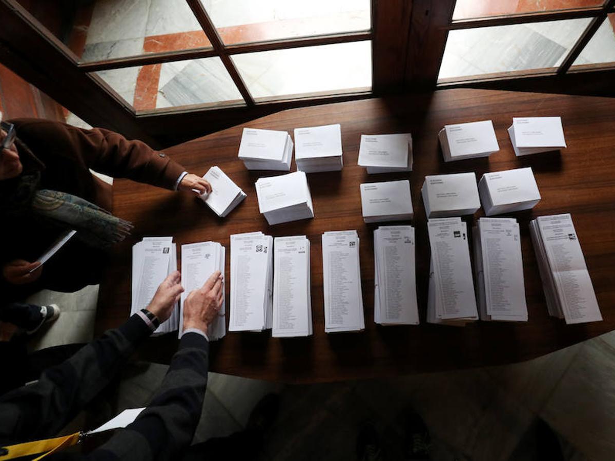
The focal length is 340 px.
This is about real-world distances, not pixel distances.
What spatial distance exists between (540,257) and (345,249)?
68 centimetres

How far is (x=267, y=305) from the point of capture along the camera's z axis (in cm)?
124

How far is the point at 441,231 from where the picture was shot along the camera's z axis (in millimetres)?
1211

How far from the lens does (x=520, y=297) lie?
1120 millimetres

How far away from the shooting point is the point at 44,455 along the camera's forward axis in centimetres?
88

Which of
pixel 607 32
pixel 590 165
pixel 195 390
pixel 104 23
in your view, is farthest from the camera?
pixel 104 23

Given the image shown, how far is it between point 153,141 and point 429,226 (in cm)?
183

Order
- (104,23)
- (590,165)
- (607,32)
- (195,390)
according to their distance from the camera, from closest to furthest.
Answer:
(195,390), (590,165), (607,32), (104,23)

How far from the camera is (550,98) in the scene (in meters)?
1.37

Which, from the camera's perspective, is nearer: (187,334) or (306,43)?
(187,334)

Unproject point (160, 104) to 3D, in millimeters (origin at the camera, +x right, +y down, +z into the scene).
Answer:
(-937, -805, 2233)

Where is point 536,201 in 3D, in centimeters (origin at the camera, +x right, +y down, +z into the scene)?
(82, -10, 120)

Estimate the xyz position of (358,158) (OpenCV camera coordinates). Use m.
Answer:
(0.21, -0.29, 1.37)

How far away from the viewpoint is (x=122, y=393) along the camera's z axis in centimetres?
206

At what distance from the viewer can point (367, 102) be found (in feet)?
4.90

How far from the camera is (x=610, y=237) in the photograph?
3.85ft

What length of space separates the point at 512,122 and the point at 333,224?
32.2 inches

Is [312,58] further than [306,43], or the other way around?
[312,58]

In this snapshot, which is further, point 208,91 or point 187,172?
point 208,91

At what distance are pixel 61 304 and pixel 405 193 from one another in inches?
91.2

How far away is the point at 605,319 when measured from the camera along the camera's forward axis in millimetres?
1097

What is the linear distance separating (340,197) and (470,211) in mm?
490

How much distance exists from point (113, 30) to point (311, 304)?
2407 mm
